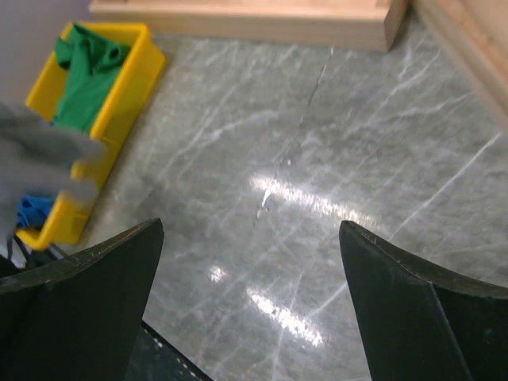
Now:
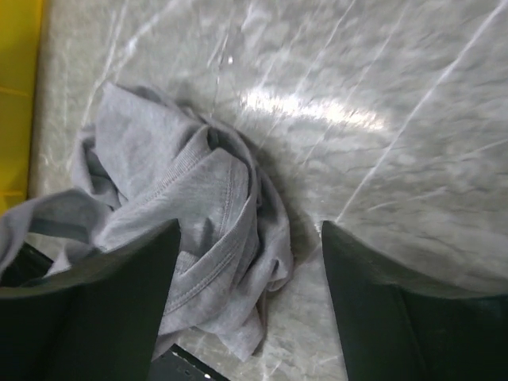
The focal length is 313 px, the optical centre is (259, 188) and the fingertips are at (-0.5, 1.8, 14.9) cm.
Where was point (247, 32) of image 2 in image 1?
[304, 148]
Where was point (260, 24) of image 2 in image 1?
[314, 145]
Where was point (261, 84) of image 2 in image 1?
[308, 182]
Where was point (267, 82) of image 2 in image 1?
[312, 182]
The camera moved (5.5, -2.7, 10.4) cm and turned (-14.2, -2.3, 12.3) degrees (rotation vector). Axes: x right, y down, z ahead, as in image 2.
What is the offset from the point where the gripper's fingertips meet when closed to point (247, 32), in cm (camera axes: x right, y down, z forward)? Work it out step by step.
In image 1: (304, 148)
Lens distortion: small
Corrected for the turn = (304, 148) rotated by (14.2, 2.3, -12.3) degrees = (301, 54)
Shift in x = 301 − 247 = 54 px
Pixels from centre = 301 − 259 = 42 px
Depth = (focal length × move right − pixels from centre × move ahead) / shift = (313 × 5.5 − 42 × 10.4) / 54 = (1721.5 − 436.8) / 54 = 1284.7 / 54 = 23.8 cm
Right of the camera ≈ -1.0 cm
Down from the camera ≈ -12.1 cm
Offset = (right, down, depth) − fingertips = (-1.0, -12.1, 23.8) − (-0.5, 1.8, 14.9) = (-0.5, -13.9, 8.9) cm
Between the fingers? no
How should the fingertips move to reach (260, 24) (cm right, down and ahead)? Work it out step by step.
In image 1: (314, 145)
Lens distortion: small
Corrected for the turn = (314, 145) rotated by (14.2, 2.3, -12.3) degrees = (311, 48)
Shift in x = 311 − 260 = 51 px
Pixels from centre = 311 − 259 = 52 px
Depth = (focal length × move right − pixels from centre × move ahead) / shift = (313 × 5.5 − 52 × 10.4) / 51 = (1721.5 − 540.8) / 51 = 1180.7 / 51 = 23.2 cm
Right of the camera ≈ 0.1 cm
Down from the camera ≈ -12.4 cm
Offset = (right, down, depth) − fingertips = (0.1, -12.4, 23.2) − (-0.5, 1.8, 14.9) = (0.6, -14.2, 8.3) cm
Between the fingers? no
